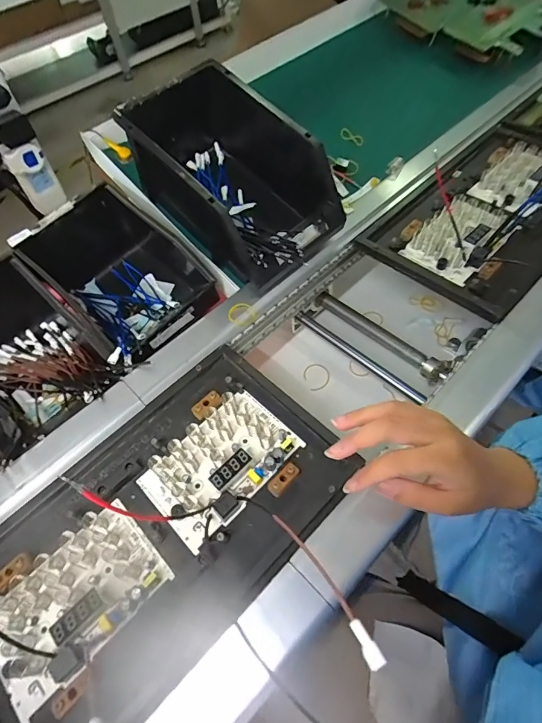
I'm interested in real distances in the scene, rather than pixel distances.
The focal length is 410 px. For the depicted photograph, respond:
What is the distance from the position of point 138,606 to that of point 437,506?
9.69 inches

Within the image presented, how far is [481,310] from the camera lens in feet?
1.47

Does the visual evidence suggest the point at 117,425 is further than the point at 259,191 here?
No

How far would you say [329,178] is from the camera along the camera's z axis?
0.47 meters

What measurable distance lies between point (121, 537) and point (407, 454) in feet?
0.83

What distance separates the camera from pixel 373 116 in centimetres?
109.7

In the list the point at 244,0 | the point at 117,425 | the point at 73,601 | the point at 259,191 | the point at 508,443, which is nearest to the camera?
the point at 73,601

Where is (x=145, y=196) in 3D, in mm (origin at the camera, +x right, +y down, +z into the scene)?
(-165, -218, 536)

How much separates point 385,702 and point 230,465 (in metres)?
0.32

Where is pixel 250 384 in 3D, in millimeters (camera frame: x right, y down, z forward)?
(-22, 24, 428)

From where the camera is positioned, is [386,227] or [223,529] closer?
[223,529]

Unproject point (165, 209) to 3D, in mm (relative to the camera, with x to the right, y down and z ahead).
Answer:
(-136, -197, 525)

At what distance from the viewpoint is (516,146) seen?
613mm

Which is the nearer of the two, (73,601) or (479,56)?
(73,601)

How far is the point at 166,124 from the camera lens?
52.1 cm

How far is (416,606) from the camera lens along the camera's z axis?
524mm

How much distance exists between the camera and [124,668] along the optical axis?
304 mm

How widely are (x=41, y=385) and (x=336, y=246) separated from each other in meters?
0.42

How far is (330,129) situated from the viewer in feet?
4.06

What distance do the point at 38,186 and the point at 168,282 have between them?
288 millimetres

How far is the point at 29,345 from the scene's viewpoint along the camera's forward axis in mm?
569

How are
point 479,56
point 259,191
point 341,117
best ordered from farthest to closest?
1. point 341,117
2. point 479,56
3. point 259,191

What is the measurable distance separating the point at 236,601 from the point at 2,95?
68.4 cm
